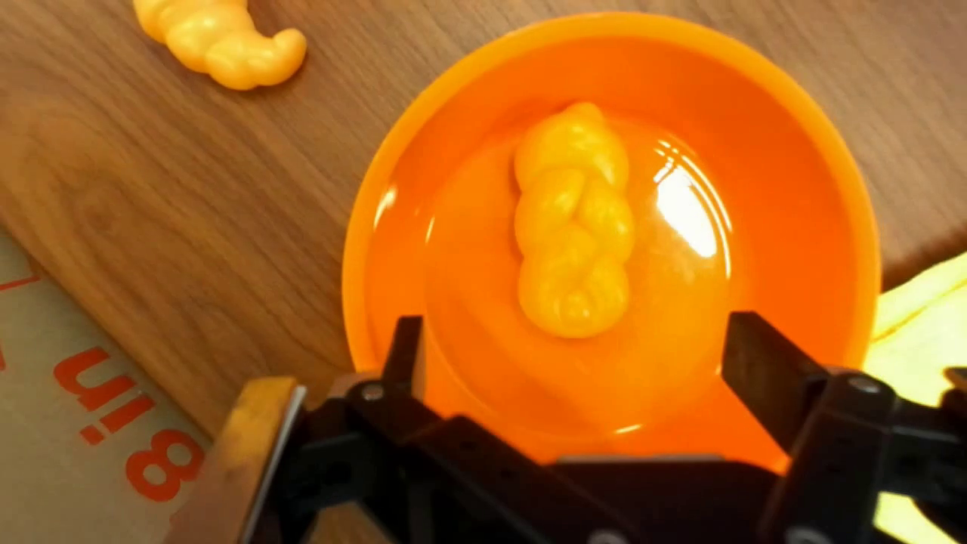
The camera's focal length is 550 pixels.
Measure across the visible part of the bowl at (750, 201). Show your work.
Actual size ~ 16.1 cm
Edges: (348, 232), (876, 243)
Size in the image = sqrt((876 - 348)**2 + (243 - 232)**2) = 528 px
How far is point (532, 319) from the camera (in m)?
0.191
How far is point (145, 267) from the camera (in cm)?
21.0
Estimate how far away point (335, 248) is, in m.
0.210
